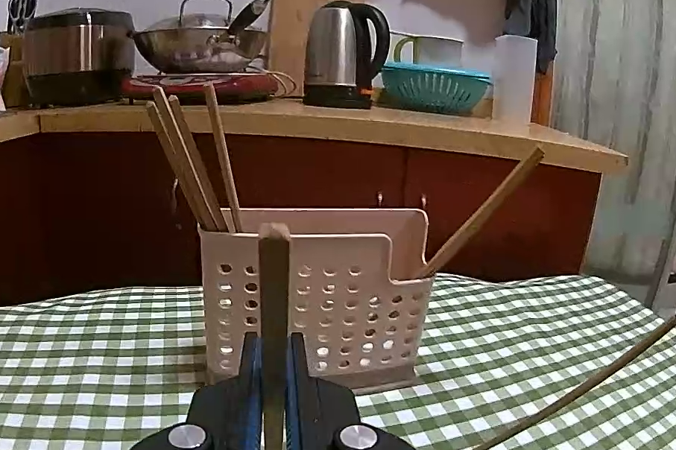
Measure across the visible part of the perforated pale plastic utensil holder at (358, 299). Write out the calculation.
Physical size ≈ 17.7 cm
Edges: (204, 299), (428, 299)
Size in pixels = 428 - 204 = 224 px
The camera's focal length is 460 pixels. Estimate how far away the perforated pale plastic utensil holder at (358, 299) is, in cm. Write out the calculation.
Depth = focal length * physical size / size in pixels = 460 * 17.7 / 224 = 36.3 cm
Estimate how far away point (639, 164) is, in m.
1.317
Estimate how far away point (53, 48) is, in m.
0.893
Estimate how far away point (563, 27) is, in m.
1.250
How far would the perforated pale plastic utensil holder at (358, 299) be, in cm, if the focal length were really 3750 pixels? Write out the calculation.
Depth = focal length * physical size / size in pixels = 3750 * 17.7 / 224 = 296.3 cm
